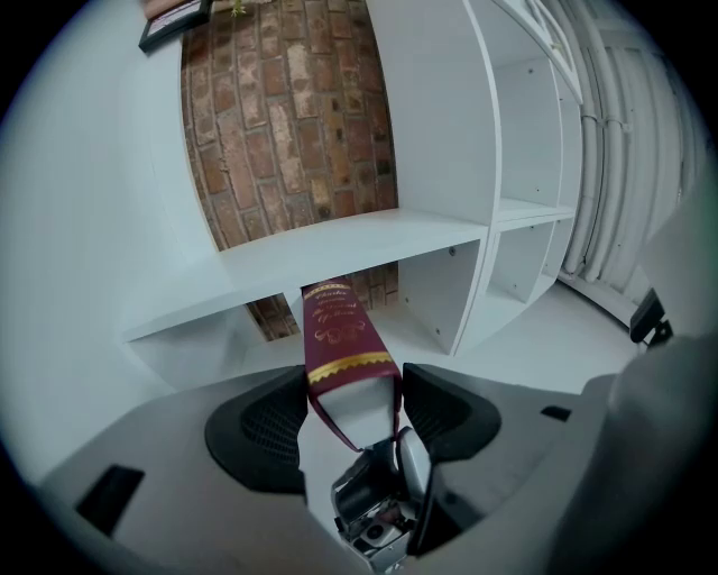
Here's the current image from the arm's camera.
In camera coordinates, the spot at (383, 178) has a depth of 338 millimeters.
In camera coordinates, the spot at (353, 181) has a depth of 325 millimeters.
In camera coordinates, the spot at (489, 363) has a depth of 277 millimeters.
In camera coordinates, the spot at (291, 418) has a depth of 66 millimeters.
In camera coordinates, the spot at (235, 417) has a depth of 36 millimeters.
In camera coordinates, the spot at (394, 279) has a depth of 516 millimeters.
